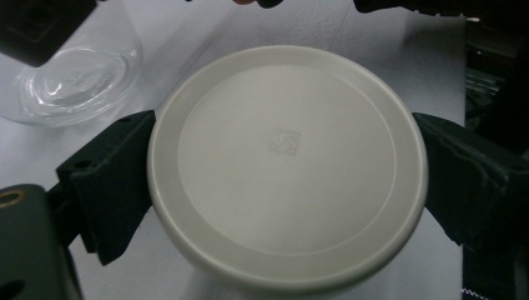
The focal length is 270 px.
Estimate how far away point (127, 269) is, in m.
0.133
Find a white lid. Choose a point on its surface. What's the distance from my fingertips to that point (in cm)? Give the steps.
Where the fingertips would meet: at (276, 138), depth ~ 10.8 cm
White lid: at (287, 156), depth ~ 8.0 cm
Ahead = object depth - fingertip depth = 8.0 - 10.8 = -2.8 cm
Right of the fingertips ~ 0.2 cm
Down from the fingertips ~ 0.7 cm
Total distance = sqrt(ahead**2 + right**2 + down**2) = sqrt((-2.8)**2 + 0.2**2 + 0.7**2) = 2.9 cm
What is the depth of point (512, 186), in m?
0.062
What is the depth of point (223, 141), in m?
0.082
